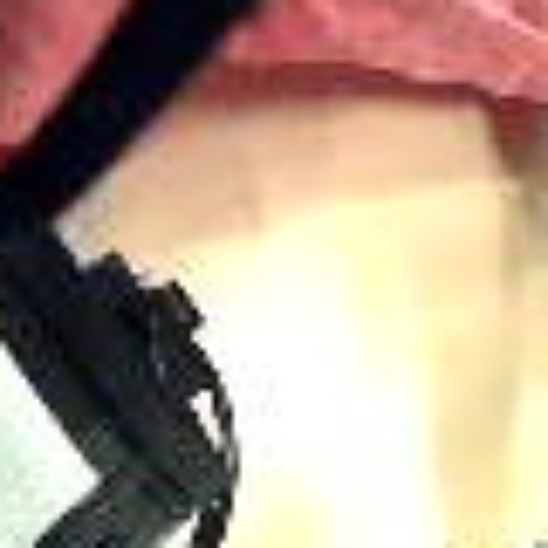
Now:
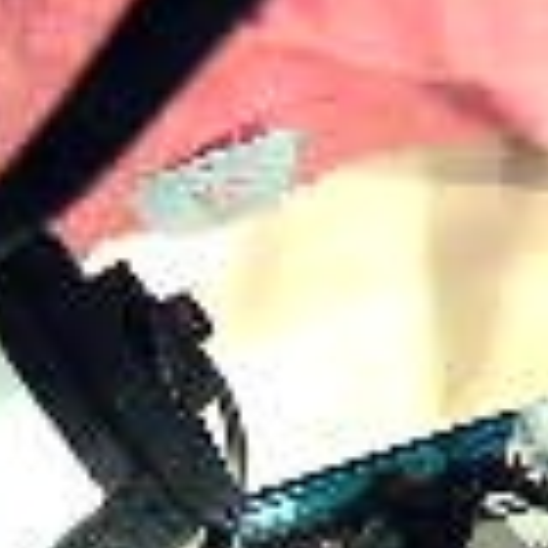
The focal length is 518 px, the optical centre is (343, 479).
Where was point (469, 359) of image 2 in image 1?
[460, 501]
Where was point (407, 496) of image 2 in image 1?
out of view
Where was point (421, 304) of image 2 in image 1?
[381, 445]
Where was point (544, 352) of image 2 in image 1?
out of view
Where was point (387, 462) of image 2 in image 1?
out of view
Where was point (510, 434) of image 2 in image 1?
out of view
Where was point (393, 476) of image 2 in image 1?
out of view
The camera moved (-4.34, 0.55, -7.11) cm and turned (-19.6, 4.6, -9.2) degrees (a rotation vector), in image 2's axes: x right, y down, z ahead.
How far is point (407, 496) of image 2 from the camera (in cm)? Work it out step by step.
Match in image 1: out of view, so can't triangulate
Estimated depth ~ 55.0 cm
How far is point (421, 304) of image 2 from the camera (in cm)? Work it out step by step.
Match in image 1: (381, 445)
Lens distortion: too large to triangulate
Estimated depth ~ 33.9 cm
